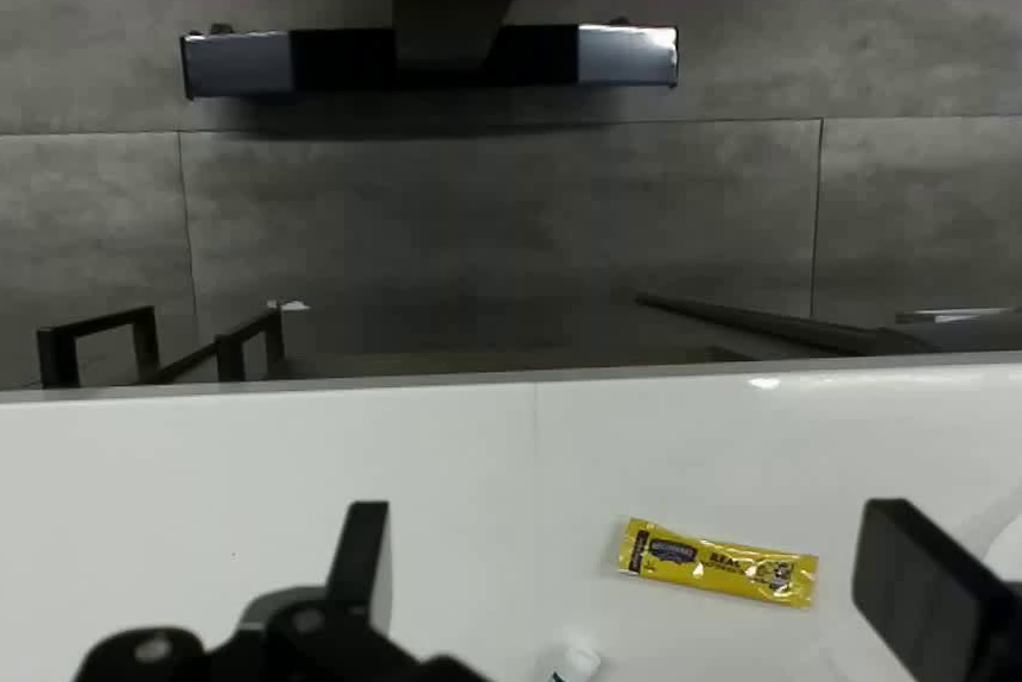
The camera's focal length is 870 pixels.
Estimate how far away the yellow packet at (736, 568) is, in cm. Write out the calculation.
Physical size ≈ 10.6 cm
Opposite edges: (619, 544), (814, 585)
Size in the image = √((814 - 619)² + (585 - 544)²) = 199 px
Distance from the camera = focal length × physical size / size in the image = 870 × 10.6 / 199 = 46.3 cm
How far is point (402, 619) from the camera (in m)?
0.46
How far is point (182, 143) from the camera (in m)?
1.26
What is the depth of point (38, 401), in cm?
44.4
